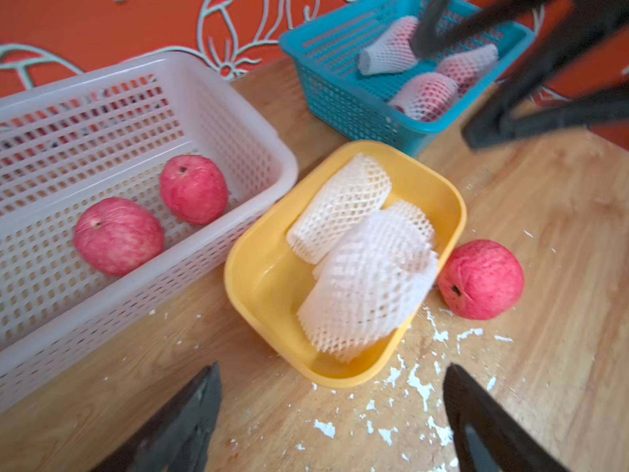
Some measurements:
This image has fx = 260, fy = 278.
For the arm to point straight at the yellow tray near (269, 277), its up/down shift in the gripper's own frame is 9 cm down.
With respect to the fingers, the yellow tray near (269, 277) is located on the left.
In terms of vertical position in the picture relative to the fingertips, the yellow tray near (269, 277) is further up.
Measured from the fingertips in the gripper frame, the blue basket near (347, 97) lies 2 cm to the right, 7 cm up and 32 cm forward.
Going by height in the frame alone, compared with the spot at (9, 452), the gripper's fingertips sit higher.
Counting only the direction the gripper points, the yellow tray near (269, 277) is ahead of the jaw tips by 18 cm.
